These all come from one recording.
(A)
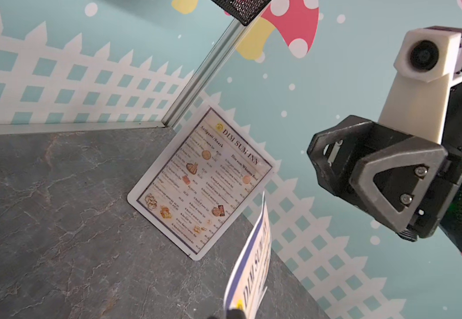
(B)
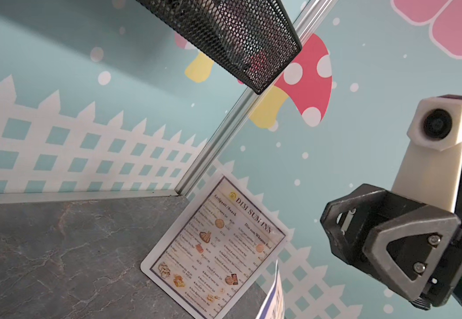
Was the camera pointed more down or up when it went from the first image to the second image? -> up
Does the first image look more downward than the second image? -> yes
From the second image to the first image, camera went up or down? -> down
